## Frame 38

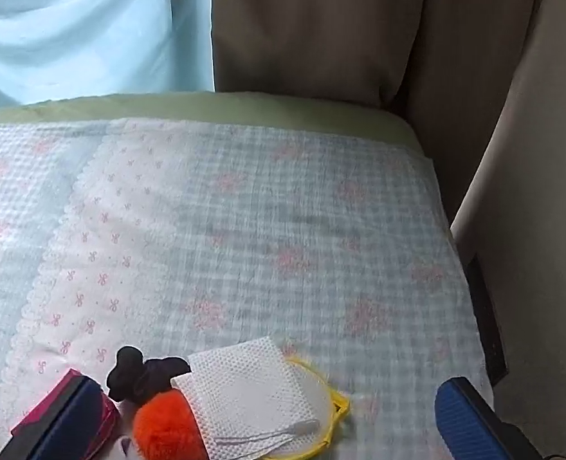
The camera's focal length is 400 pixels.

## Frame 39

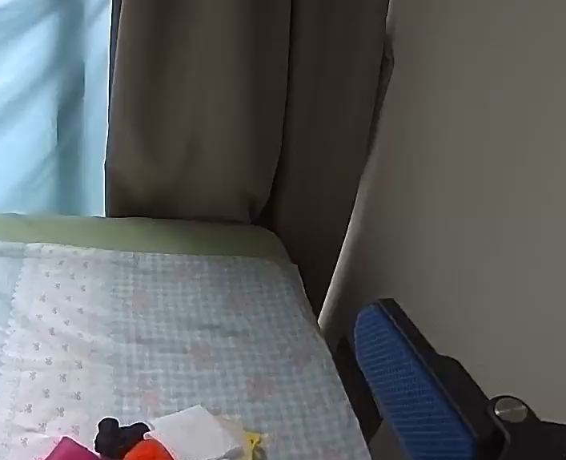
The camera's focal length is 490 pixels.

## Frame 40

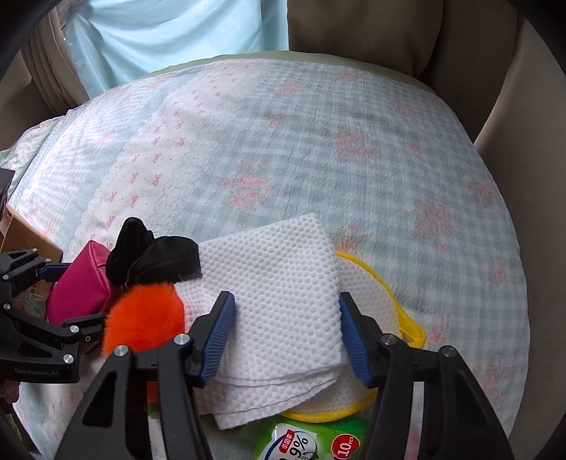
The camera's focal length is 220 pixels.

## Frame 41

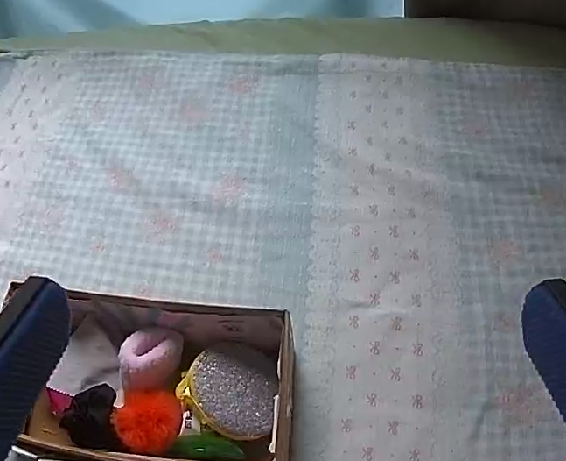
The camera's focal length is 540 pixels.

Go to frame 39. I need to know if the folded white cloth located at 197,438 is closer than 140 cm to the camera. Yes.
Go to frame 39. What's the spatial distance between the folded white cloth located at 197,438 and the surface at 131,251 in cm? About 47.0 cm apart.
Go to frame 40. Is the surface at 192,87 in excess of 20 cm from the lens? Yes.
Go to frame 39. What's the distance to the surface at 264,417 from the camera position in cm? Somewhere near 71.1 cm.
